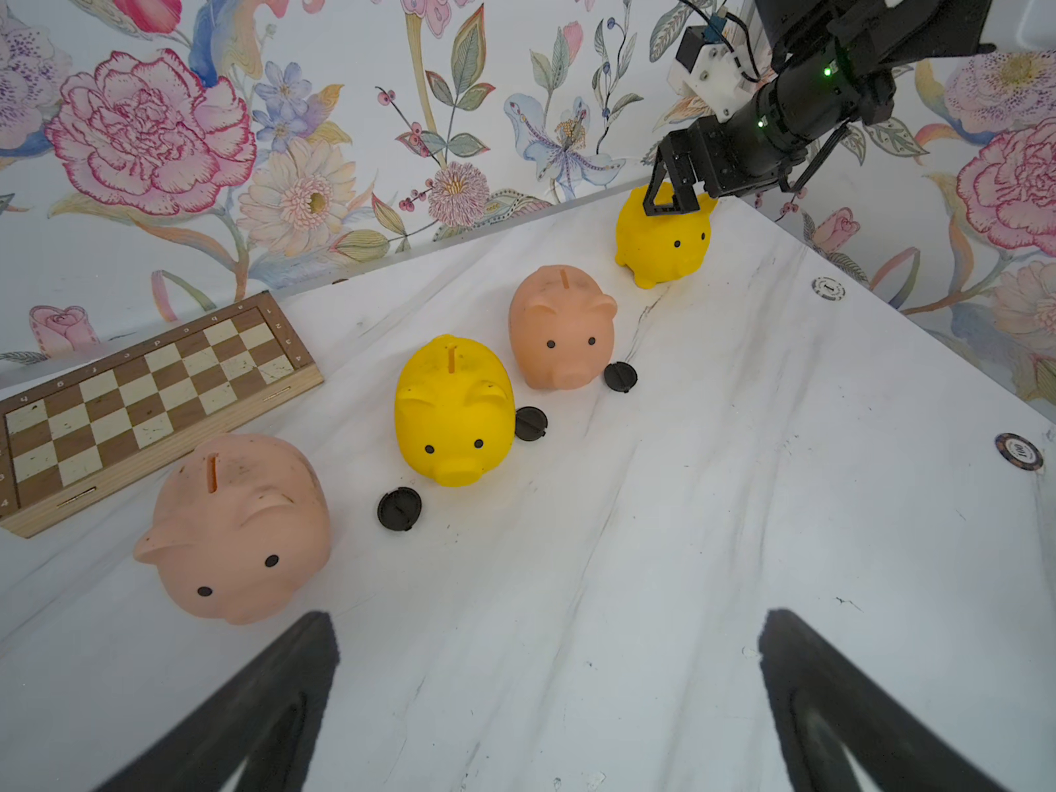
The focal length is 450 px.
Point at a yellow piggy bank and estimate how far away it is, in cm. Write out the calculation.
Location: (457, 402)
Edges: (395, 410), (515, 410)
Size in pixels = 515 − 395 = 120 px
True size ≈ 8.9 cm
Depth = focal length × true size ÷ size in pixels = 450 × 8.9 ÷ 120 = 33.4 cm
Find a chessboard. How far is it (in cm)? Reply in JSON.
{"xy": [127, 414], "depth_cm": 38.0}
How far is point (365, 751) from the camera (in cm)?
28.3
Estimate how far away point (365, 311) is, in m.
0.51
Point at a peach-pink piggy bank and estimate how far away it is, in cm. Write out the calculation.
Location: (236, 542)
Edges: (176, 466), (298, 588)
Size in pixels = √((298 − 176)² + (588 − 466)²) = 173 px
True size ≈ 10.6 cm
Depth = focal length × true size ÷ size in pixels = 450 × 10.6 ÷ 173 = 27.6 cm
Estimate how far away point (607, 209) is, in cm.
65.8
